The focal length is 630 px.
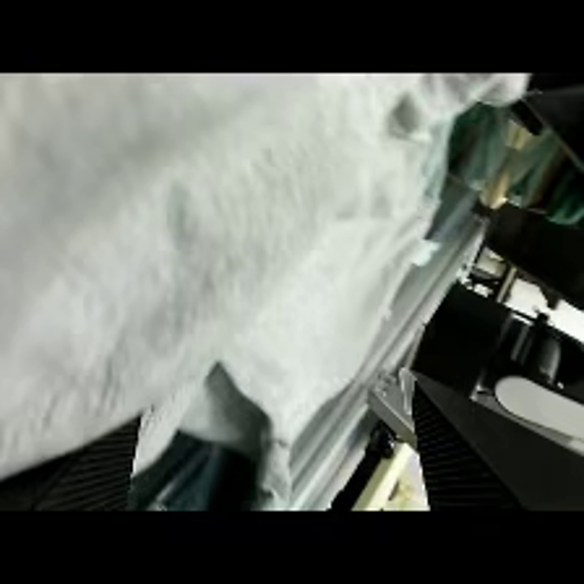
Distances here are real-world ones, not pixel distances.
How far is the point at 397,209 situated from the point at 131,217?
0.228m

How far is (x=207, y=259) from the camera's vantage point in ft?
0.623

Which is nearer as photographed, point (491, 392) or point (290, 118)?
point (290, 118)

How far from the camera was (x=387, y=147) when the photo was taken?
288 mm

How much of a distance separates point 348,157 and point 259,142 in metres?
0.074

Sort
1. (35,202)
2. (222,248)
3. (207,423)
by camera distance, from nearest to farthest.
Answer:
(35,202) < (222,248) < (207,423)

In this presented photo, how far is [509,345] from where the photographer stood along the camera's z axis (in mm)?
646

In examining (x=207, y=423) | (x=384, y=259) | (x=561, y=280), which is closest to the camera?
(x=207, y=423)

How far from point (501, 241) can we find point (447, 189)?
1.109 metres

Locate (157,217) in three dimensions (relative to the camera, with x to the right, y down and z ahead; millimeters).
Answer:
(-29, -21, 159)

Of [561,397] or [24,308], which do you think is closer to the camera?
[24,308]

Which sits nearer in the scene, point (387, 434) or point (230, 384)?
point (230, 384)

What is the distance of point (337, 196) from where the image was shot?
259 mm

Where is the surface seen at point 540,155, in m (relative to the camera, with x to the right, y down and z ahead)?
(0.340, -0.186, 0.791)

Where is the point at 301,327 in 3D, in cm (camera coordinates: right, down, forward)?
(1.5, 1.3, 31.3)

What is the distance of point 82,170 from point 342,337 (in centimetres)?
28.1

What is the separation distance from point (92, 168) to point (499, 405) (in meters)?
0.605

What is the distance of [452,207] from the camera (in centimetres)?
61.0

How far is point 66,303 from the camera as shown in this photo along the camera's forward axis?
0.141 m

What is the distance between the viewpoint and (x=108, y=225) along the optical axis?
0.144 meters

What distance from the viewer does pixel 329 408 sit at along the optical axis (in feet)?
1.701

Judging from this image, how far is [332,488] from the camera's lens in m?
0.607

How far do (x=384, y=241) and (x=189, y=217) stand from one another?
8.49 inches
